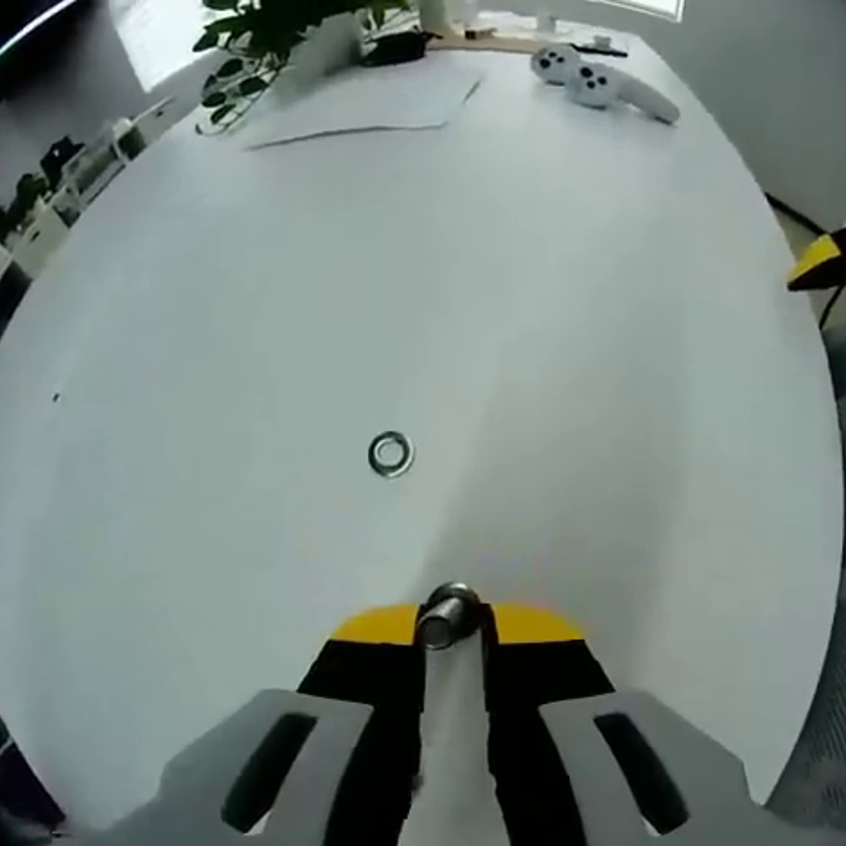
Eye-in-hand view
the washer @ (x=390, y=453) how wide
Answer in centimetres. Around 1.9cm.
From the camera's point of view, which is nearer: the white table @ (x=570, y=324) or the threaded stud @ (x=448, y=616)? The threaded stud.
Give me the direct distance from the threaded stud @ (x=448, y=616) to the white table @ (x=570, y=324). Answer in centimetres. Around 14.2cm.
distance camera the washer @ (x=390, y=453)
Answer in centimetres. Around 15.9cm.
